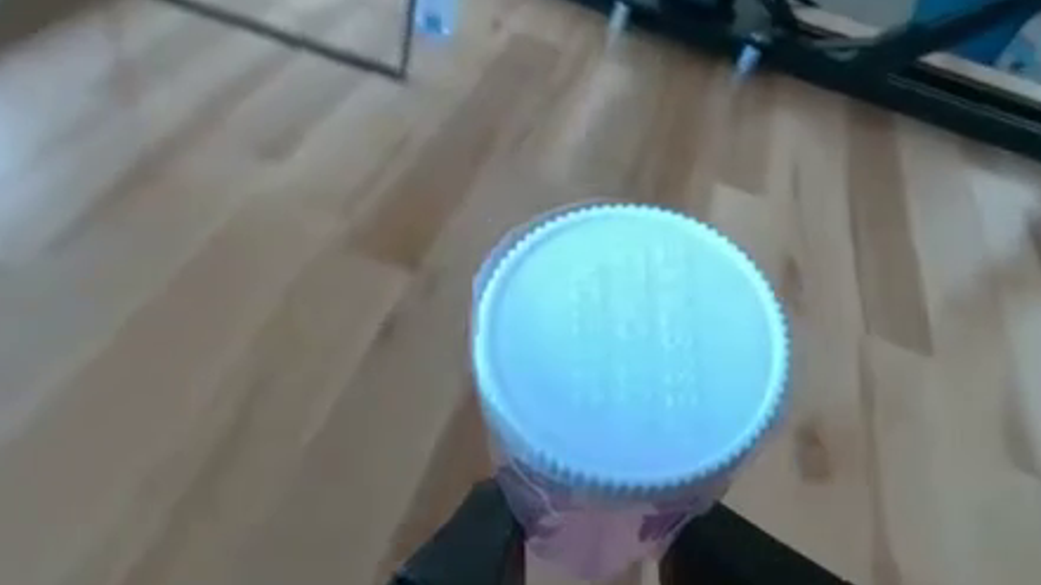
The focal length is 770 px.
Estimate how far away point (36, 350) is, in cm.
28.3
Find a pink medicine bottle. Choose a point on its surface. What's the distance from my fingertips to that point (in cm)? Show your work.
Where the fingertips would meet: pixel (604, 521), depth ~ 11.0 cm
Pink medicine bottle: pixel (629, 359), depth ~ 6.6 cm
Forward = object depth - fingertip depth = 6.6 - 11.0 = -4.4 cm
Right of the fingertips ~ -0.2 cm
Down from the fingertips ~ -2.2 cm
Distance = sqrt(forward**2 + right**2 + down**2) = sqrt((-4.4)**2 + (-0.2)**2 + (-2.2)**2) = 4.9 cm
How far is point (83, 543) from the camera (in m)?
0.241
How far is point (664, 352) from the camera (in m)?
0.067
